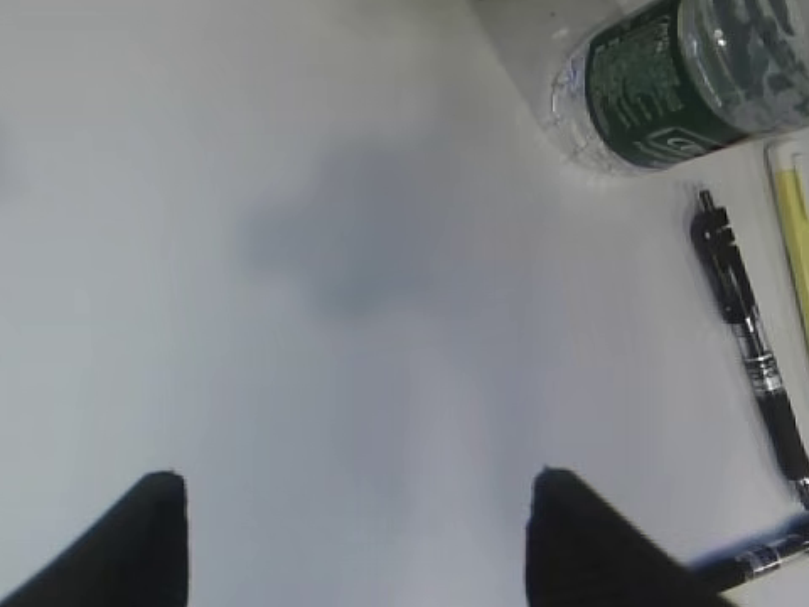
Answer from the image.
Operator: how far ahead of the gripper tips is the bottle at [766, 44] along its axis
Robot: 5.7 in.
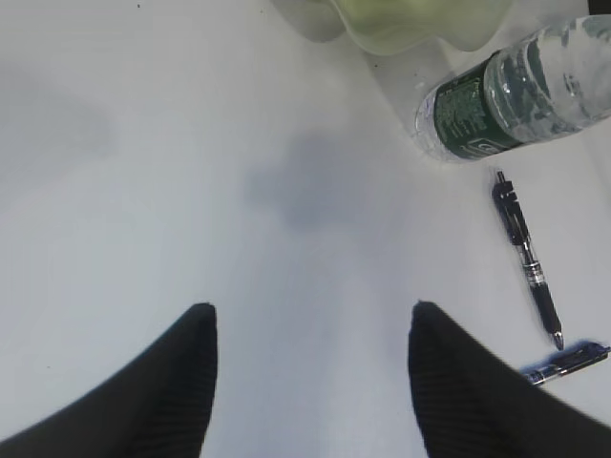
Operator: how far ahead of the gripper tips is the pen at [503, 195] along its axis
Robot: 9.5 in.
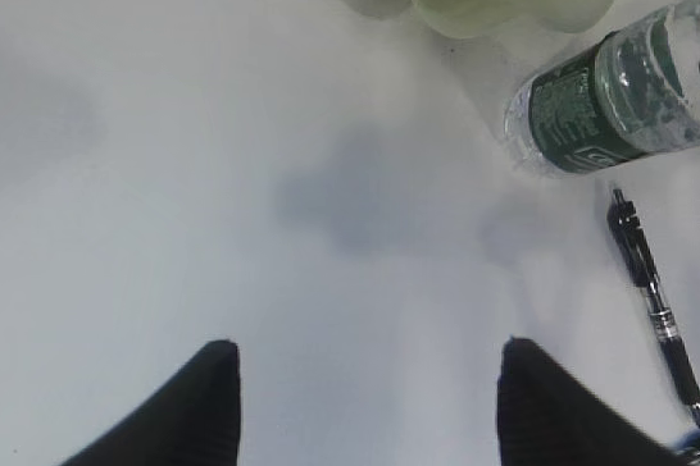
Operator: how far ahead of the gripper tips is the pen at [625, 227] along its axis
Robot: 9.4 in.
